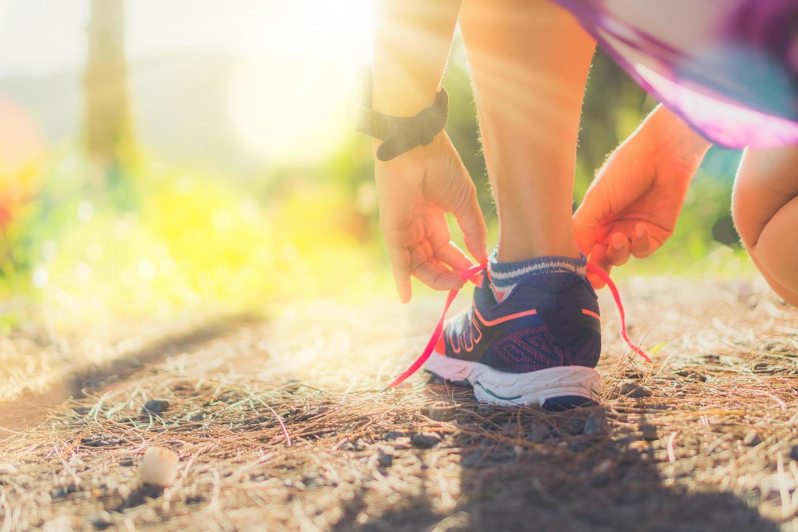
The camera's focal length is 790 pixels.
what's the real distance the shoe sole at (521, 384) to the black watch strap at (400, 126)
Approximately 22.4 centimeters.
Could a parallel gripper set to 5.7 centimeters close around the running shoe at (526, 343)?
No.
What's the camera depth reading for the shoe sole at (521, 384)?
Approximately 62.9 centimeters.
